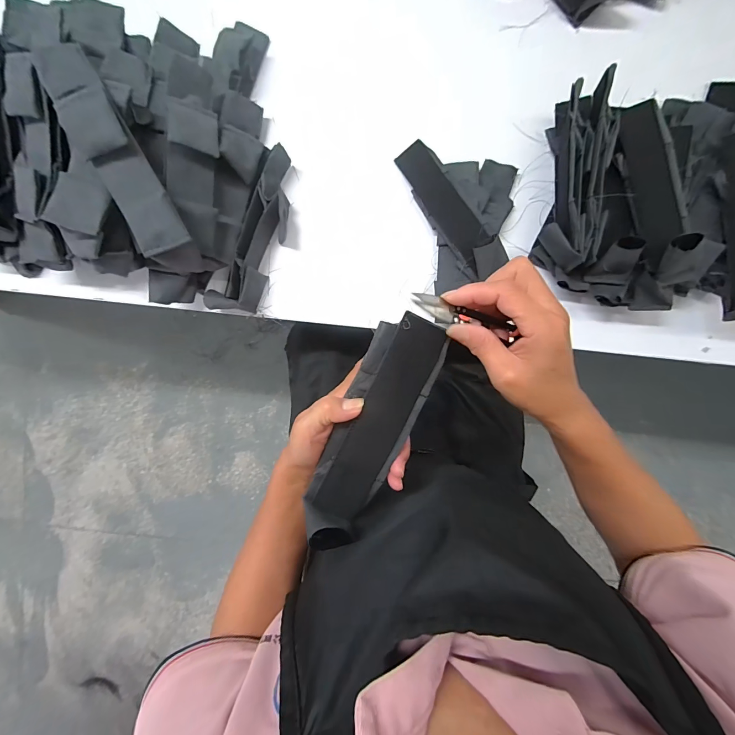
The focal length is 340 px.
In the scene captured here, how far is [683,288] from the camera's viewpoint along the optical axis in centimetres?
39.5

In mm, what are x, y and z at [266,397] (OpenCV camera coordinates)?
(-390, 114, 1289)

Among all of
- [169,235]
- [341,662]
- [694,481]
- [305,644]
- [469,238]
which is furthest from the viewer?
[694,481]

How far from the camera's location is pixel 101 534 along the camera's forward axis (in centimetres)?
148.6

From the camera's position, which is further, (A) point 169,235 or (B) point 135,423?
(B) point 135,423

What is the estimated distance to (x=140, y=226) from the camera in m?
0.320

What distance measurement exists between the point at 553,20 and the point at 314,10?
0.969 feet

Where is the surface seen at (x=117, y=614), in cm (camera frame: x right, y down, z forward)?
(-112.5, 111.5, 151.2)

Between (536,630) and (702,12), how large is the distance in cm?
69.9

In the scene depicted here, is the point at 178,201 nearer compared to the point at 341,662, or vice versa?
the point at 341,662

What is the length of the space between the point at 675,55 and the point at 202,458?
62.14 inches

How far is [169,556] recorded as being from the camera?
1.469 meters

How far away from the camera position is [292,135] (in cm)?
42.7

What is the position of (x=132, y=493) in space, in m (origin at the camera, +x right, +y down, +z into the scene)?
(-0.978, 0.526, 1.398)

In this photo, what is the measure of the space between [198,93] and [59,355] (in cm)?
145.0

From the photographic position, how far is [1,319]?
4.041ft

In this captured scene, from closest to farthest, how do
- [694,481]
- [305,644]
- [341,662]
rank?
1. [341,662]
2. [305,644]
3. [694,481]

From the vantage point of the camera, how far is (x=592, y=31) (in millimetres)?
415

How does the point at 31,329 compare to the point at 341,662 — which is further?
the point at 31,329

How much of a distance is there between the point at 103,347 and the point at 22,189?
116.5 centimetres

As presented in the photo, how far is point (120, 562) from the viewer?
58.65 inches

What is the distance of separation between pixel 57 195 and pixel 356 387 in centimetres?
34.3

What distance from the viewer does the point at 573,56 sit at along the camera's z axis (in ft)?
1.373
